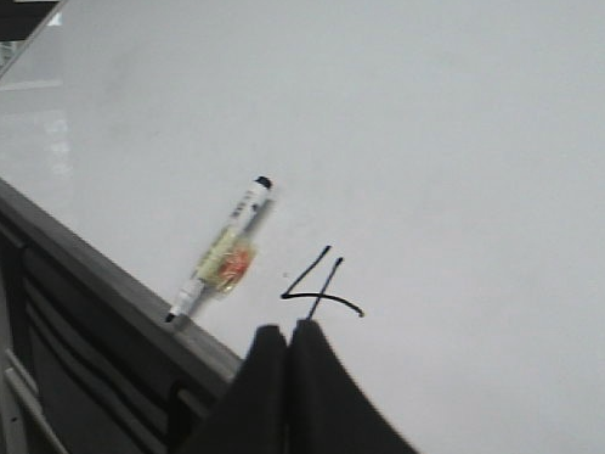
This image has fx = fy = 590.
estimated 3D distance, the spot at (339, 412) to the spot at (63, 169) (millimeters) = 659
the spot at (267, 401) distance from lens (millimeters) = 85
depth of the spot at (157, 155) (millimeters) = 593
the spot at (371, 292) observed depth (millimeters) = 392
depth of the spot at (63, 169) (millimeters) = 673
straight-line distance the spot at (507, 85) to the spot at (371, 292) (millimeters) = 171
